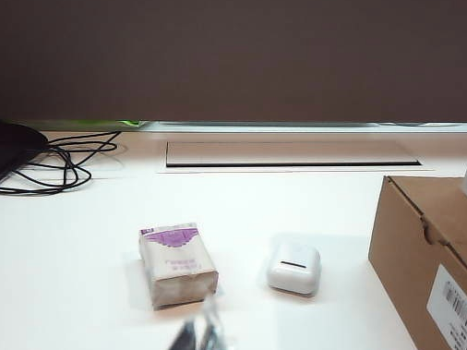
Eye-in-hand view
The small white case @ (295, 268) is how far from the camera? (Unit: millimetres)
344 mm
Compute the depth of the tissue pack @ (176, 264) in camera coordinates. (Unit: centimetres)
32.6 cm
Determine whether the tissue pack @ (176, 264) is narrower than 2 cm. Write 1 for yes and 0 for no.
0
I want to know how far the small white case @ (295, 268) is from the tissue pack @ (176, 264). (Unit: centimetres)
9.7 cm
